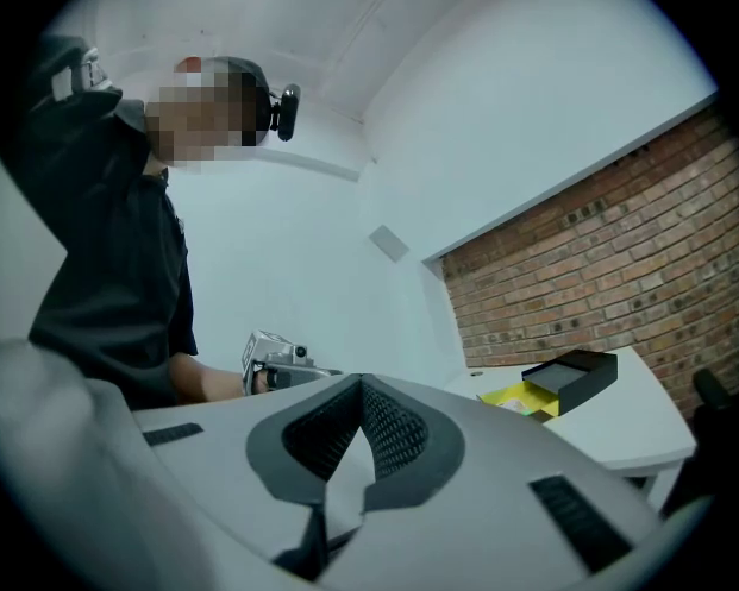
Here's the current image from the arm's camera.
Given the surface at (270, 176) and the surface at (340, 175), the farther one from the lens is the surface at (340, 175).
The z-distance from the camera to the surface at (344, 272) is 90.7 centimetres.
Taking the surface at (481, 161) as the reference, the surface at (405, 253) is farther away by 40.7 centimetres.
From the look of it, the surface at (515, 383) is 56.2 centimetres from the camera.
The estimated depth of the surface at (469, 406) from the camera is 6.5 centimetres.
The direct distance between the surface at (270, 176) and the surface at (405, 253) works out to 91.6 centimetres.
